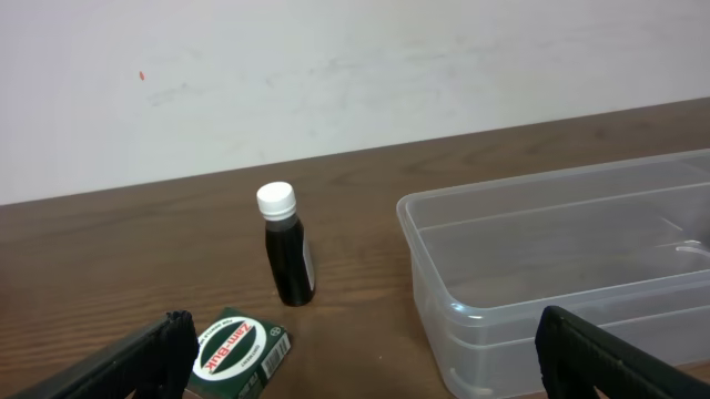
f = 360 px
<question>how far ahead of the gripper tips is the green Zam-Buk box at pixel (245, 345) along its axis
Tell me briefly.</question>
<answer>The green Zam-Buk box is 5.1 inches ahead.</answer>
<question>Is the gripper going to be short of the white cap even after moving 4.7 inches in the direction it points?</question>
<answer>Yes</answer>
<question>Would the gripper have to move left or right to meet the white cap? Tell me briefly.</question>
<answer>My answer: left.</answer>
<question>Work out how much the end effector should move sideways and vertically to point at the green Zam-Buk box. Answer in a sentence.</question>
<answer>Move 3.4 inches left and 6.0 inches down to align with the green Zam-Buk box.</answer>
